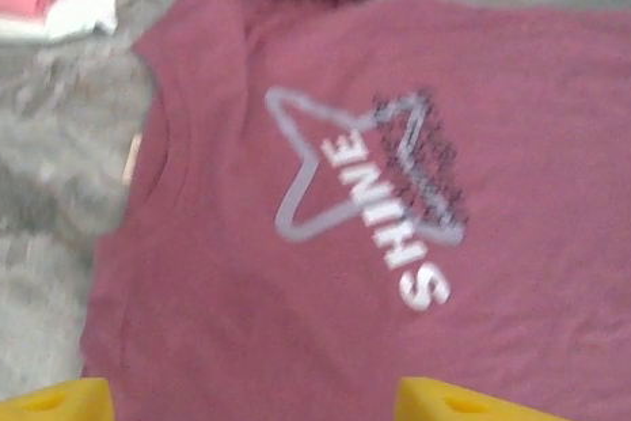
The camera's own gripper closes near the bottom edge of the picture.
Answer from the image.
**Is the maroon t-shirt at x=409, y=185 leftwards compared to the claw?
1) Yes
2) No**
2

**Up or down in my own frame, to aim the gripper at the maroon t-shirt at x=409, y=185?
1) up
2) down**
2

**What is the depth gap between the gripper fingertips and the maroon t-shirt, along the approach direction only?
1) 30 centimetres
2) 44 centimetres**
1

